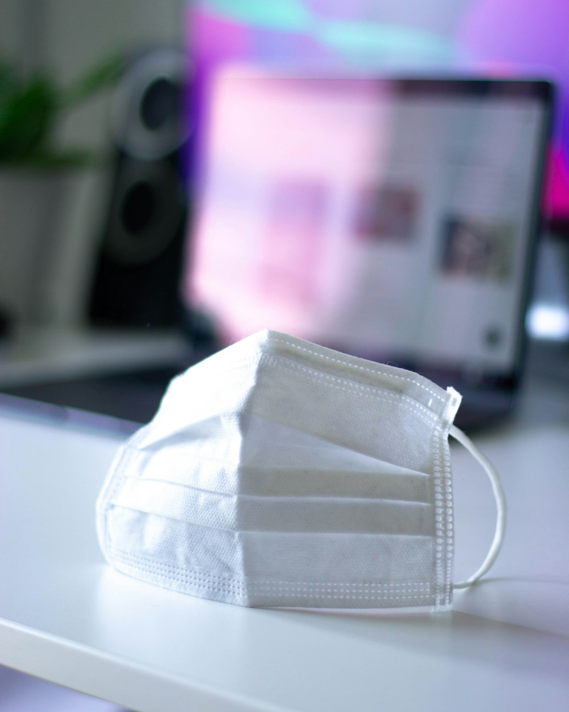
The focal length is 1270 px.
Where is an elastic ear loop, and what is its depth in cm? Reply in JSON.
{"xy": [498, 506], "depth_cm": 55.4}
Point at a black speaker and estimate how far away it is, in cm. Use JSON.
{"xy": [145, 197], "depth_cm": 115.3}
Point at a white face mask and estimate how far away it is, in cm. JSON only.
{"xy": [291, 482], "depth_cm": 53.1}
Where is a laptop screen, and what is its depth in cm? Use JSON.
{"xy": [372, 215], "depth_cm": 89.6}
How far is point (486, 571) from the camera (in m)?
0.554
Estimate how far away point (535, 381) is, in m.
0.957
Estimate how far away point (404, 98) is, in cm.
89.2
